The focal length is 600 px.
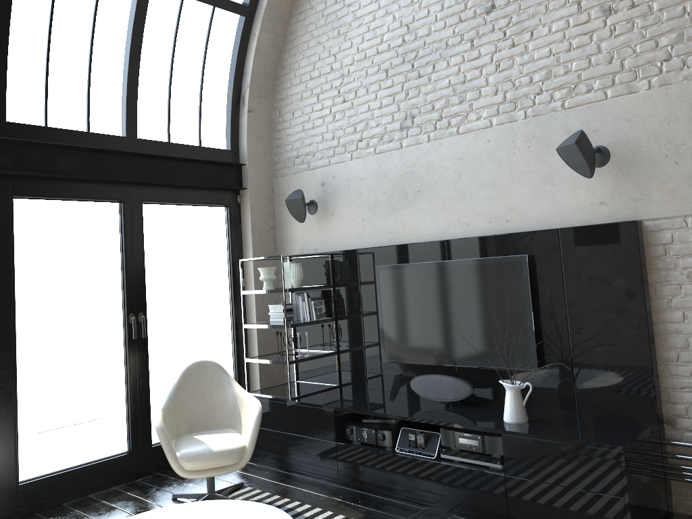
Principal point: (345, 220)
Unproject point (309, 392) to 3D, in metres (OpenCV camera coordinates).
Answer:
(-0.30, 1.42, 4.92)

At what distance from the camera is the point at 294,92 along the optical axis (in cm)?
578

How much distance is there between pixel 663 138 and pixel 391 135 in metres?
2.08

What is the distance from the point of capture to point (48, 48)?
4546mm

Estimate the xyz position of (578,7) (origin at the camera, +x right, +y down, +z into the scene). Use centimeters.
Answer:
(153, -141, 394)

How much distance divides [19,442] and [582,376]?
563 centimetres

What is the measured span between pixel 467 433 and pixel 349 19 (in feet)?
11.7

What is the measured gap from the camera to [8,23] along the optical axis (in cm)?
429

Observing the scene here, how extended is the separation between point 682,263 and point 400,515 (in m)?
2.29

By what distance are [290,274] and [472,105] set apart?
2.08m

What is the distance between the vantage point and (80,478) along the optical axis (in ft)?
14.6

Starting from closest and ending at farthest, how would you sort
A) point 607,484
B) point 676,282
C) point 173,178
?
point 607,484 → point 676,282 → point 173,178

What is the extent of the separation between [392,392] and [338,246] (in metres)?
1.36

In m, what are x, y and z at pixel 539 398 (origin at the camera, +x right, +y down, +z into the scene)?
(1.29, 1.18, 3.97)

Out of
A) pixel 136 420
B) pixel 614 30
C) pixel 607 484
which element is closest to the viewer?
pixel 607 484

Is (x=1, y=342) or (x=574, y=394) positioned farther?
(x=1, y=342)

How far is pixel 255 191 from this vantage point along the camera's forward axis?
5799 millimetres

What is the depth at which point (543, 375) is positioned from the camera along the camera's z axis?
395 cm

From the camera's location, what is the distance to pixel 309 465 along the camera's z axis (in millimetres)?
4566

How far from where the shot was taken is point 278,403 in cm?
481

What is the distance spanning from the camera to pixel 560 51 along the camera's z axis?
4010 millimetres

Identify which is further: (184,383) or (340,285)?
(340,285)

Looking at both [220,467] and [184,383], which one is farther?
[184,383]
